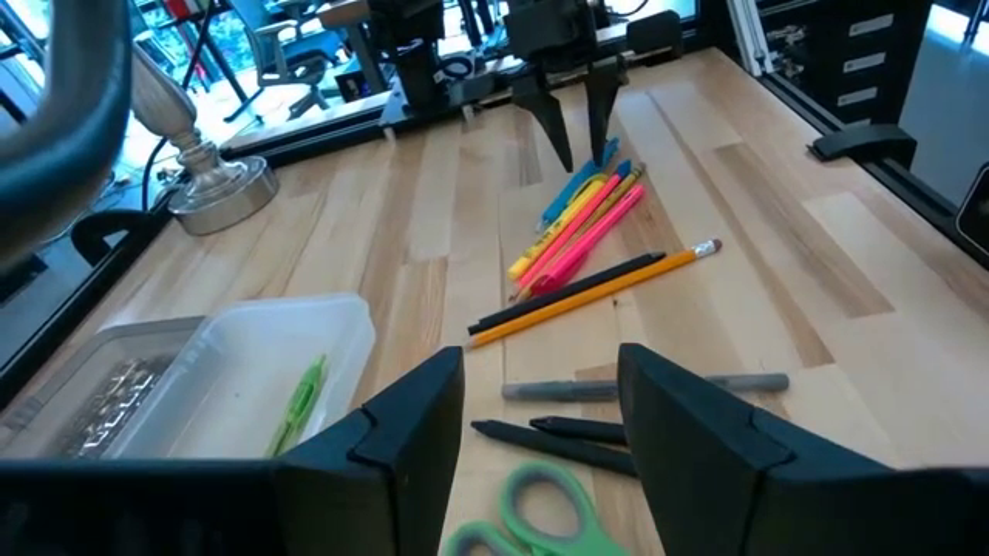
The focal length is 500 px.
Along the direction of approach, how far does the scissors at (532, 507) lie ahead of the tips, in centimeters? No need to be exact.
Roughly 10 centimeters.
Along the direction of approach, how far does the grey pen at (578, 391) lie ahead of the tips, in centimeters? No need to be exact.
Roughly 15 centimeters.
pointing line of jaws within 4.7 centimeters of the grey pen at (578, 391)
Nope.
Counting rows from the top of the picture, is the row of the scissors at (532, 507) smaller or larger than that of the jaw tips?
Larger.
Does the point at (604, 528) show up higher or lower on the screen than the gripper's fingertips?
Lower.
